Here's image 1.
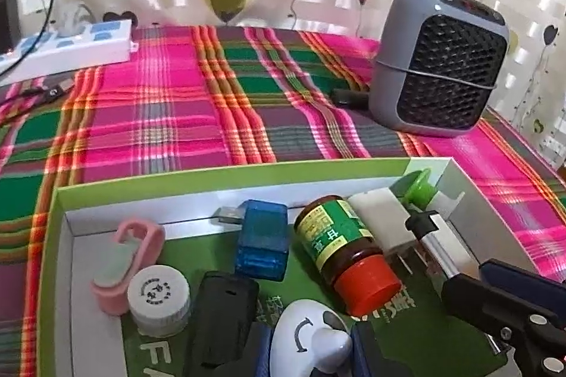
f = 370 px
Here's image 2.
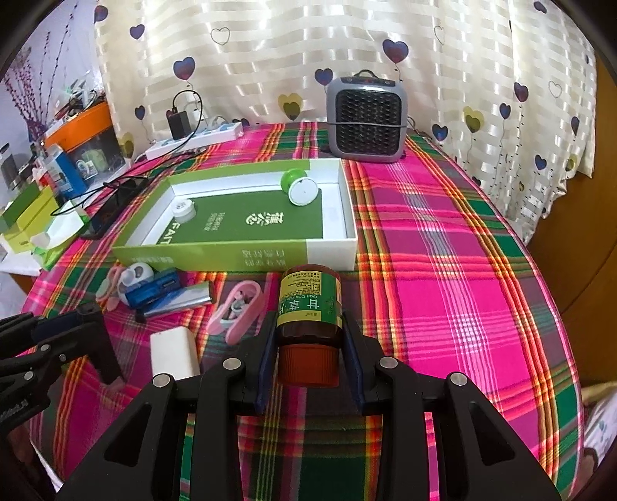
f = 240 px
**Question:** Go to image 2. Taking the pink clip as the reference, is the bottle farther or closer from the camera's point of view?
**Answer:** closer

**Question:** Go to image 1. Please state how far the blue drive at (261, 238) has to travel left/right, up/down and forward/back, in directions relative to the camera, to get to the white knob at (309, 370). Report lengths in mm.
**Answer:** right by 20 mm, down by 40 mm, back by 51 mm

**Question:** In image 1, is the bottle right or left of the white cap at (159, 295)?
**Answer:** right

